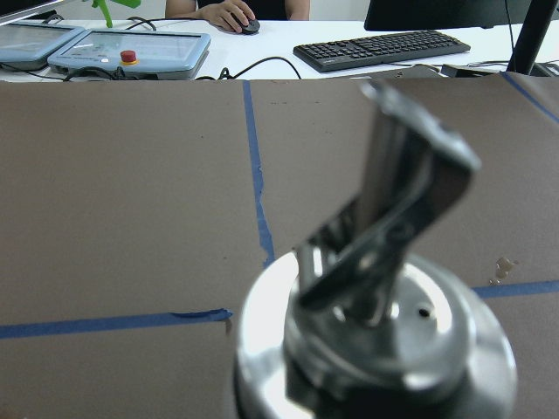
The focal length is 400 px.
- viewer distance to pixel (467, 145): 46.8 centimetres
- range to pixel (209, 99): 53.1 centimetres
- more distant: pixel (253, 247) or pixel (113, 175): pixel (113, 175)
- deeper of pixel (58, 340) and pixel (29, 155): pixel (29, 155)
